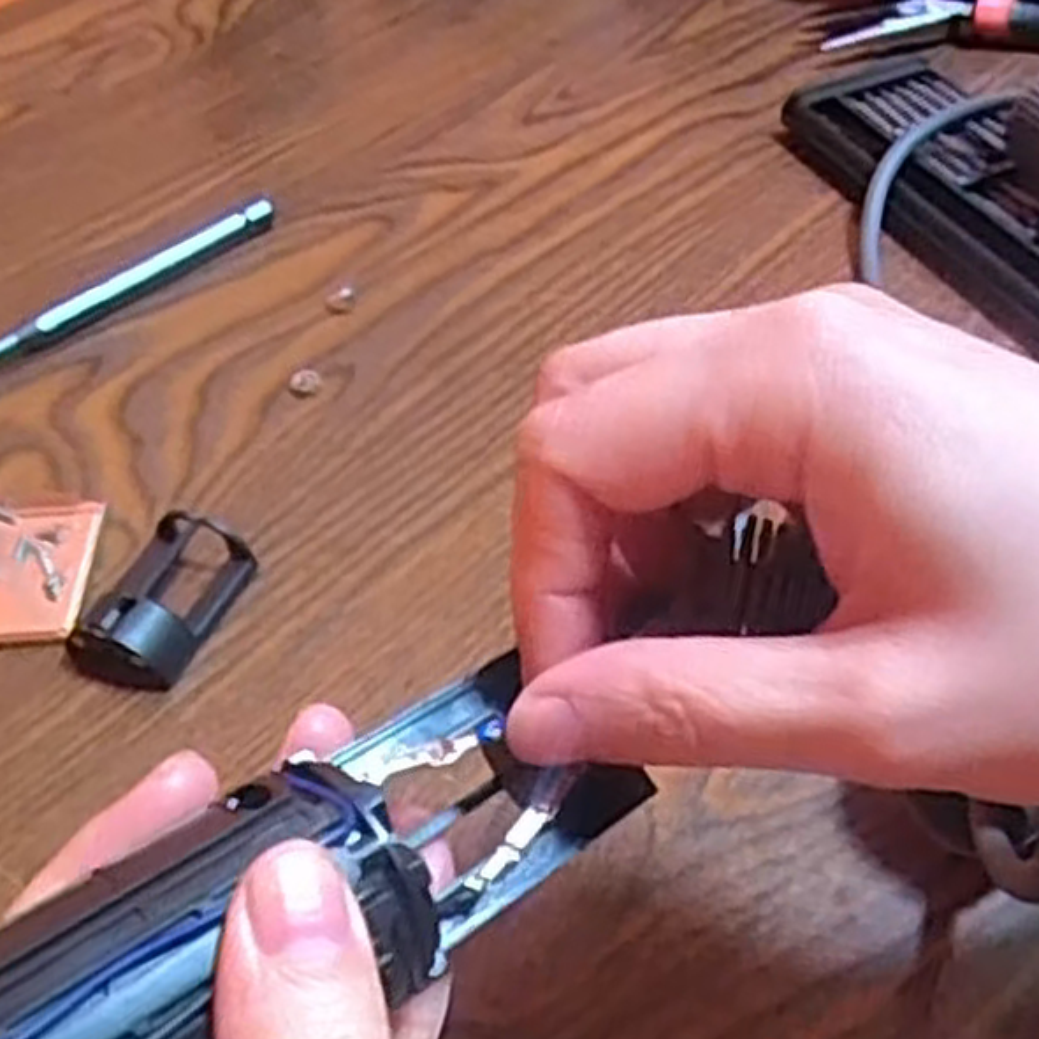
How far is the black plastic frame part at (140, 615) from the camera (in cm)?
33.0
